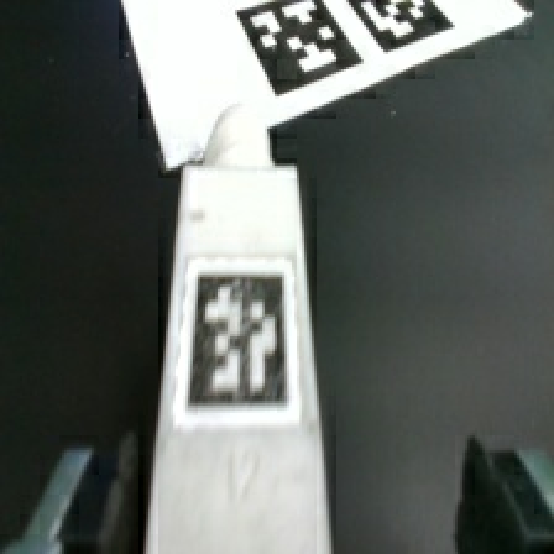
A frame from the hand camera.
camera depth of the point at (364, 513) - 99 mm
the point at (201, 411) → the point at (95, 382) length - 53 mm
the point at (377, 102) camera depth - 177 mm
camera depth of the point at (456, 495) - 103 mm
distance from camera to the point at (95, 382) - 110 mm
